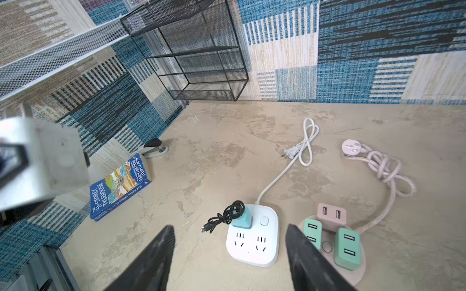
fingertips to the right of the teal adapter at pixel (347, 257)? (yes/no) no
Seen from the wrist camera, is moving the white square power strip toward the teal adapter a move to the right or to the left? right
